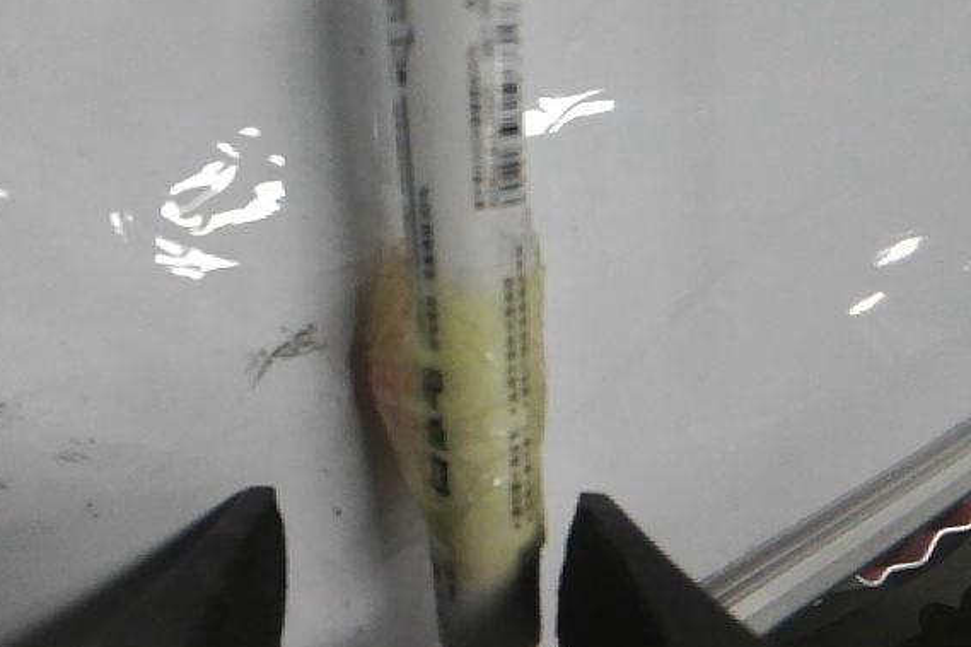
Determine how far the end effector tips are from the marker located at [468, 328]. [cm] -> 3.5 centimeters, roughly.
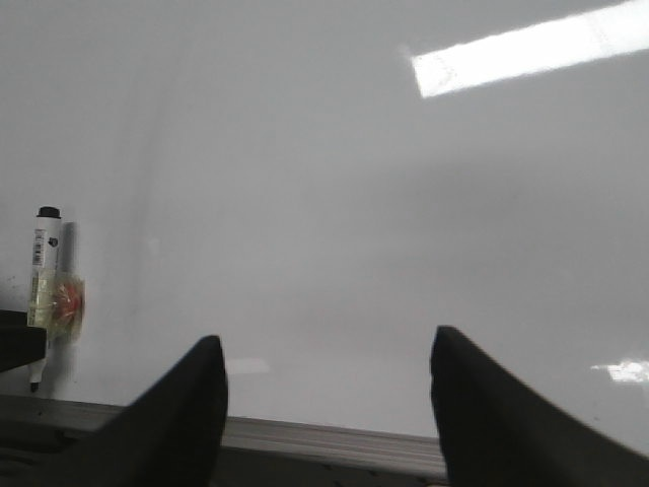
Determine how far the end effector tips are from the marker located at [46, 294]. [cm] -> 23.3 centimeters, roughly.
